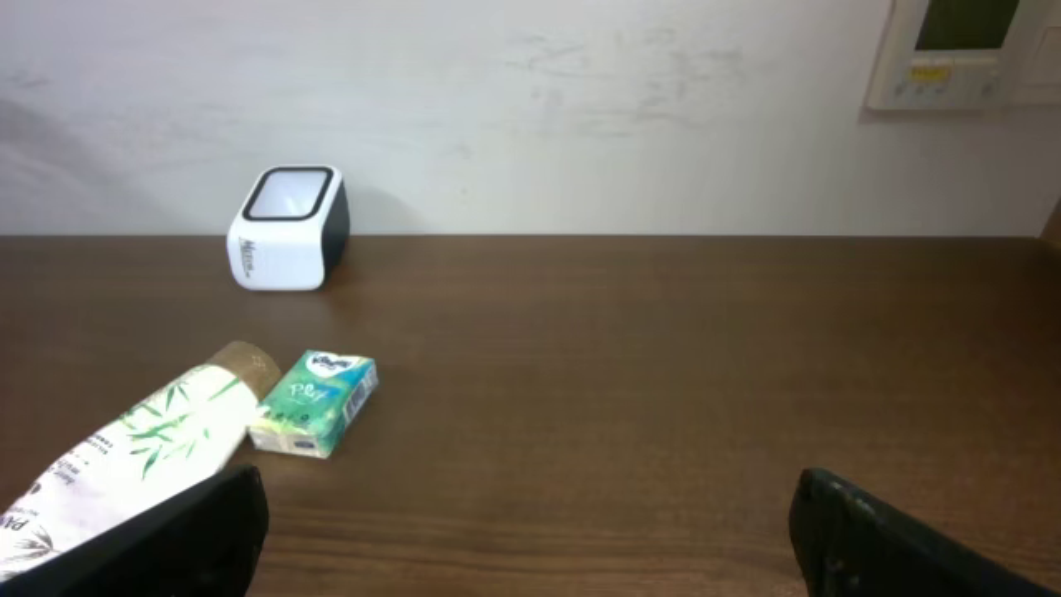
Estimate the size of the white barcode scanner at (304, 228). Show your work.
Actual size ≈ 11.2 cm
Endpoints: (231, 228), (348, 228)
Apparent size = 348 - 231 = 117 px
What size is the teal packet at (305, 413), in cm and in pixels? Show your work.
Actual size ≈ 7.3 cm
Endpoints: (280, 452), (345, 355)
Apparent size = √((345 - 280)² + (452 - 355)²) = 117 px
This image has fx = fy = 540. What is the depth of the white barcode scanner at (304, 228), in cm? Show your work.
Distance from the camera = focal length · actual size / apparent size = 540 · 11.2 / 117 = 51.7 cm
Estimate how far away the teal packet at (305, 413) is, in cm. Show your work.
Distance from the camera = focal length · actual size / apparent size = 540 · 7.3 / 117 = 33.7 cm
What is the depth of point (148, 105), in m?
0.576
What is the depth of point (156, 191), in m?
0.625
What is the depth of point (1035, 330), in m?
0.442
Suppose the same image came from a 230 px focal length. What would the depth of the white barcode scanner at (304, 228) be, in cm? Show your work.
Distance from the camera = focal length · actual size / apparent size = 230 · 11.2 / 117 = 22.0 cm
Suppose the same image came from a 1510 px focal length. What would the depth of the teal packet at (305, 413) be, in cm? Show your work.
Distance from the camera = focal length · actual size / apparent size = 1510 · 7.3 / 117 = 94.2 cm
